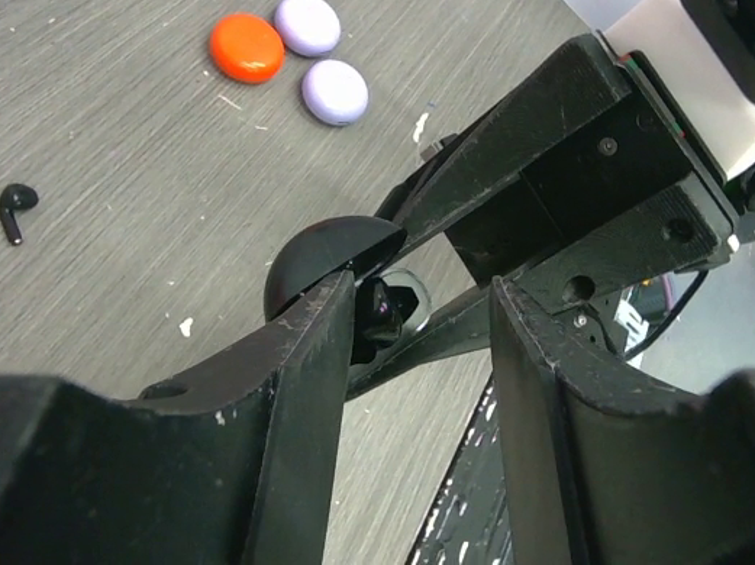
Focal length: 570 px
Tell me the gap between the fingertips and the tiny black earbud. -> About 10.1 inches from the tiny black earbud.
